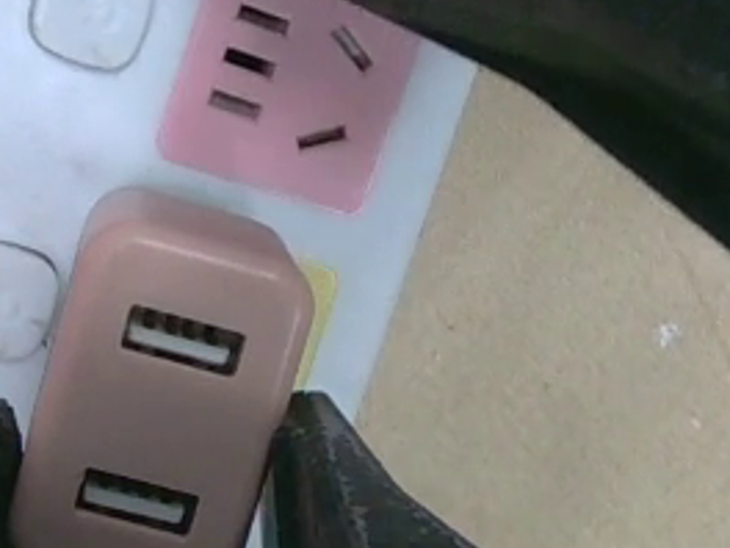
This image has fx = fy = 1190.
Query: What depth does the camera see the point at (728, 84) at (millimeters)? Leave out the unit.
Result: 81
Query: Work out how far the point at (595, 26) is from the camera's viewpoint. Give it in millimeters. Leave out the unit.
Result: 90
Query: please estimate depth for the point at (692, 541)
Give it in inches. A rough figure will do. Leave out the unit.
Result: 10
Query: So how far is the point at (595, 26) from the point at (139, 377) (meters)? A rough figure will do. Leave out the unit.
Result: 0.06
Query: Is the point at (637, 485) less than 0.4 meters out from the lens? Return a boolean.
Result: True
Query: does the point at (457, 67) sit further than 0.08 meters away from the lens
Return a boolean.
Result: True
